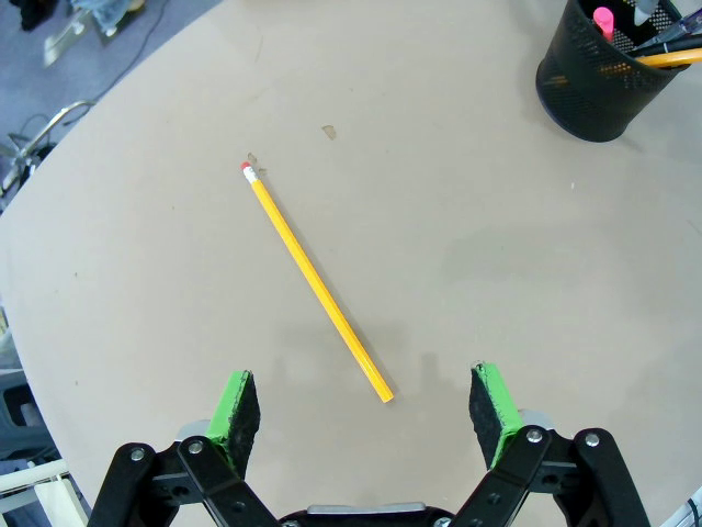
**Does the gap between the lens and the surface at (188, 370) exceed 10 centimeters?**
yes

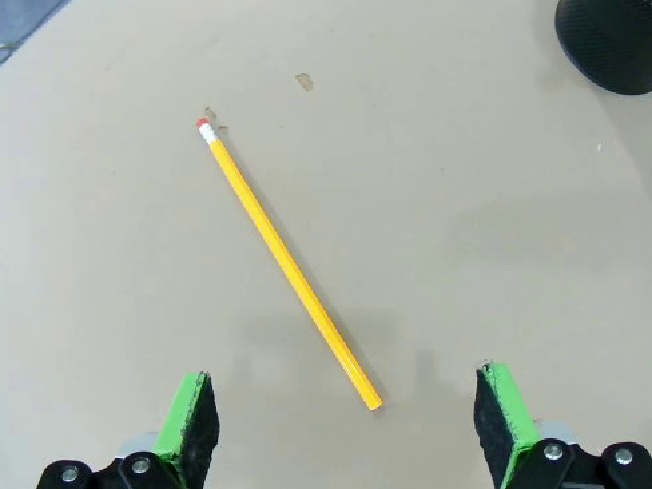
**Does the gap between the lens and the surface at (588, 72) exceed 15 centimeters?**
yes

